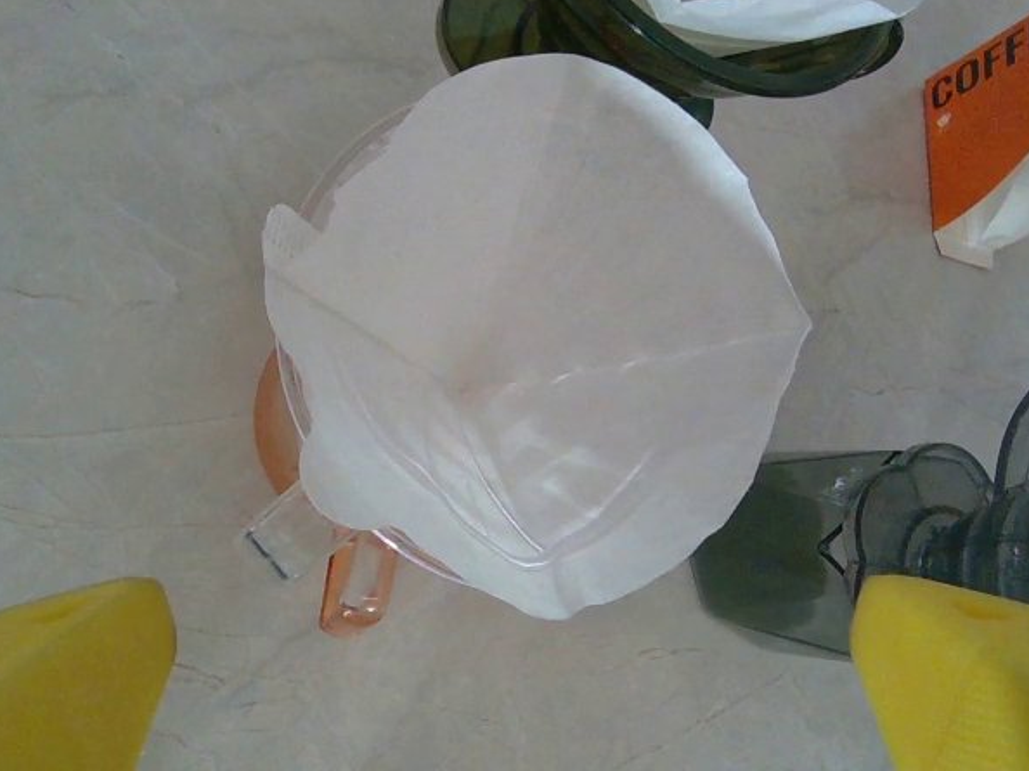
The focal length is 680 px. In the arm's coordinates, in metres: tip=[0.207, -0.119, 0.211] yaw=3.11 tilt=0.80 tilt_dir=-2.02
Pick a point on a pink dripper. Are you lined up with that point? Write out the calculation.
Pink dripper: pixel (352, 589)
Going straight down, the gripper lands at: (340, 571)
Offset right in the picture: about 0.005 m
Offset up in the picture: about -0.006 m
Picture right, in the arm's axes = (cos(yaw), sin(yaw)) = (cos(3.11), sin(3.11)) = (-1.000, 0.032)
Picture up, in the arm's axes = (-sin(yaw), cos(yaw)) = (-0.032, -1.000)
Move = offset right * picture right + offset up * picture up = 0.005 * (-1.000, 0.032) + (-0.006) * (-0.032, -1.000) = (-0.005, 0.006) m
Goal = tip + move = (0.207, -0.119) + (-0.005, 0.006) = (0.202, -0.113) m
Length of the move = sqrt((-0.005)^2 + 0.006^2) = 0.008 m
Lined up (within 0.02 m)? 0.008 < 0.02, so yes
